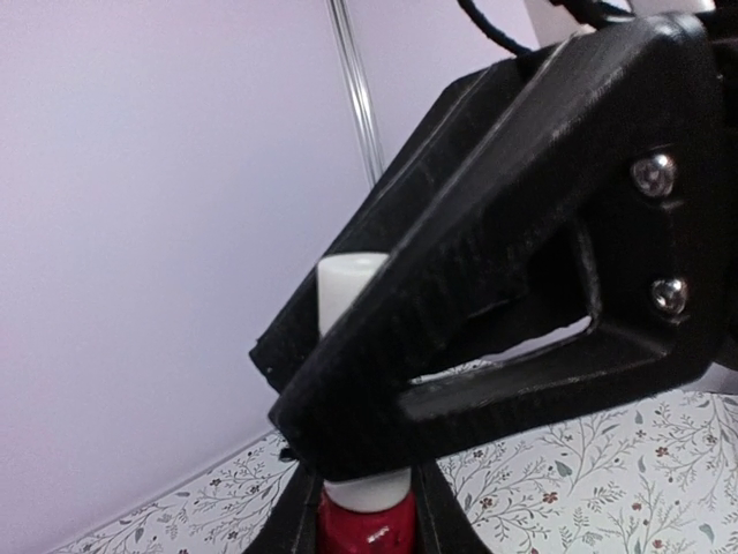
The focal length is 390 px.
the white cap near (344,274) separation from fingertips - 0.06 m
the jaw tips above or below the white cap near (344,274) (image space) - below
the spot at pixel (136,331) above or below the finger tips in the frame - above
